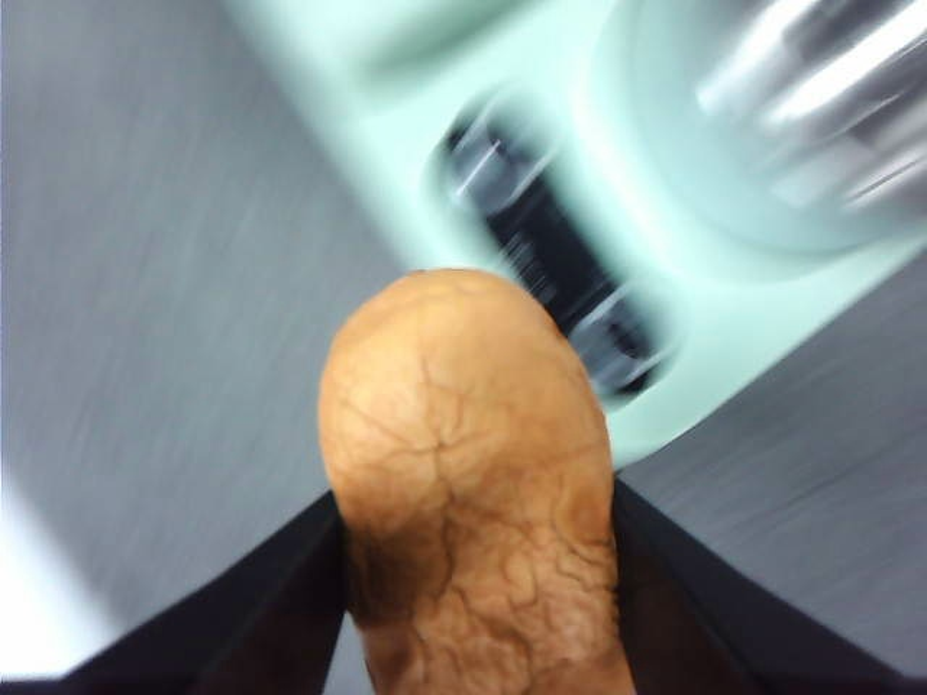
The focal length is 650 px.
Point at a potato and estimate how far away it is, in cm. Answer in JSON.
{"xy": [461, 426], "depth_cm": 10.2}
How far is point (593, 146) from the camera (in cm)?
26.9
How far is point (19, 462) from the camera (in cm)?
29.3
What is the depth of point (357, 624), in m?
0.106
